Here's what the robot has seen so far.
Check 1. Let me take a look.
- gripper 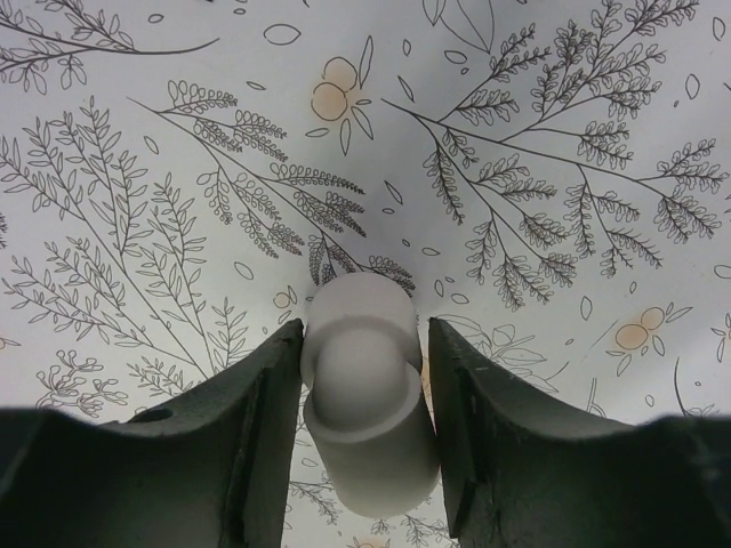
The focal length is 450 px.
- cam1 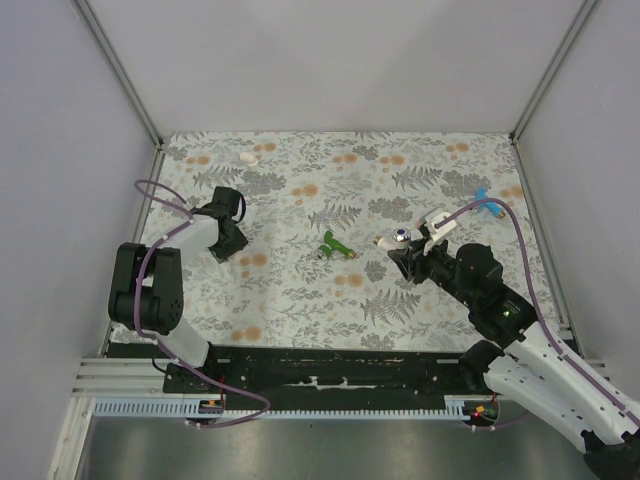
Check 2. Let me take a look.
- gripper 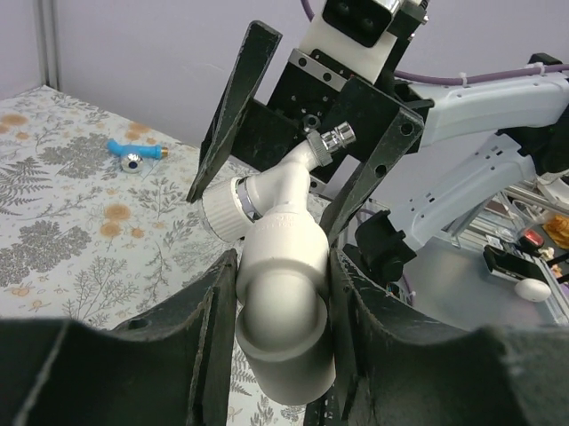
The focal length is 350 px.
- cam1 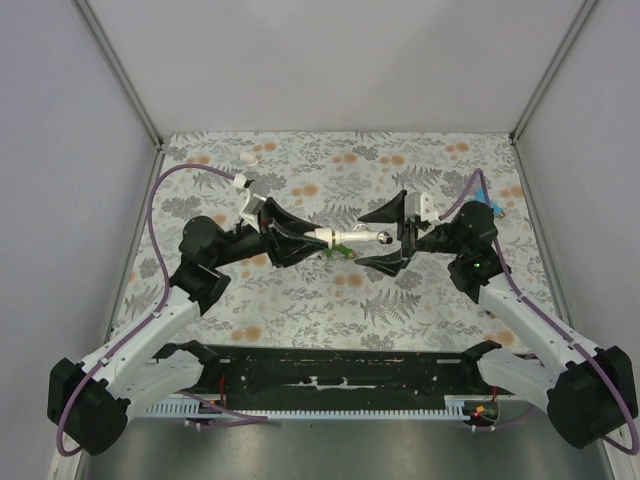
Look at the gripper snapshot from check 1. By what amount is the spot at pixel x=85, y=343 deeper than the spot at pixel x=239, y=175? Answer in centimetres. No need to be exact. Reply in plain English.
Roughly 2 cm farther from the camera.
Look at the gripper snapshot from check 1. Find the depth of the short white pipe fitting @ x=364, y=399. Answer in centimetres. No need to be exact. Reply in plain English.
11 cm from the camera.
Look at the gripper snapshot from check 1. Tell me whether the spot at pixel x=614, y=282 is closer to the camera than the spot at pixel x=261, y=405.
no
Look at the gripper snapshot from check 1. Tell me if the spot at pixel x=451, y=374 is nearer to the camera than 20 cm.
yes
